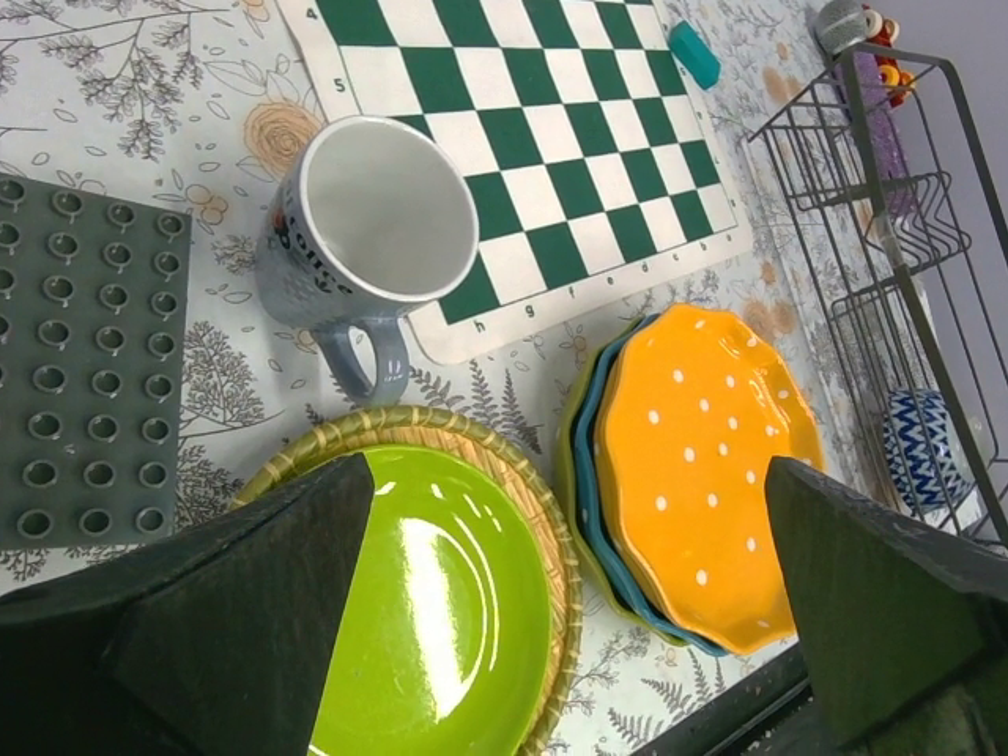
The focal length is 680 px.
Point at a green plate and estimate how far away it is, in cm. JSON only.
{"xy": [455, 599], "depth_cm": 30.5}
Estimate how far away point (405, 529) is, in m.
0.29
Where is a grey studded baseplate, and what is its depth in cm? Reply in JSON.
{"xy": [29, 348], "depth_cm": 22.4}
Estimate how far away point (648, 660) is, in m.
0.39
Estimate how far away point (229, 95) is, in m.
0.29
